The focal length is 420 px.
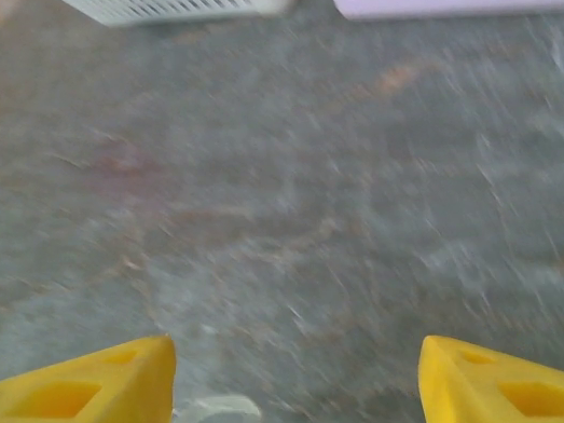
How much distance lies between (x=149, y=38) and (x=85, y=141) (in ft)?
0.30

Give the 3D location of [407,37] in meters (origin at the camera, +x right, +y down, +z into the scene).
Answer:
(0.057, -0.079, 0.187)

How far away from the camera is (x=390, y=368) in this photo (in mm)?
127

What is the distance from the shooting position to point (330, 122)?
0.19 metres

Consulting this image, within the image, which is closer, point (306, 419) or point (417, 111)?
point (306, 419)

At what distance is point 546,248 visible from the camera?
0.12m

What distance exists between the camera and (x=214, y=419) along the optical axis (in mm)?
147

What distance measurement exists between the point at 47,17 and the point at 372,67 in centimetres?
40.6

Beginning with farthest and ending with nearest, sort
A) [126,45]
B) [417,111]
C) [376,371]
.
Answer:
[126,45] > [417,111] > [376,371]

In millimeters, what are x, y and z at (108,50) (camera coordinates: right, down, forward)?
(-137, -127, 331)

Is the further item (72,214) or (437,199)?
(72,214)

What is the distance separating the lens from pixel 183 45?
0.913ft

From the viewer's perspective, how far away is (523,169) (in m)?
0.14

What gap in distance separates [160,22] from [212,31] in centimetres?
5.8

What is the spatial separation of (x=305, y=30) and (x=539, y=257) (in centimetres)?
16.4

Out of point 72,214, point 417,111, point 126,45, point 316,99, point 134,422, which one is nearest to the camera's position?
point 134,422

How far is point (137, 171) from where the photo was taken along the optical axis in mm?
236

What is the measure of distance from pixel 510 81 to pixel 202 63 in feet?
0.58

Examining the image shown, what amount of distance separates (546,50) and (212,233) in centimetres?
15.1

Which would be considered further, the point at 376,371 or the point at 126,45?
the point at 126,45

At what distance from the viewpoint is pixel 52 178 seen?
0.28 meters

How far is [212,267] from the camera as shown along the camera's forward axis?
17.9cm

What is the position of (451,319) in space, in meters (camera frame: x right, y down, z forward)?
(0.051, 0.032, 0.125)
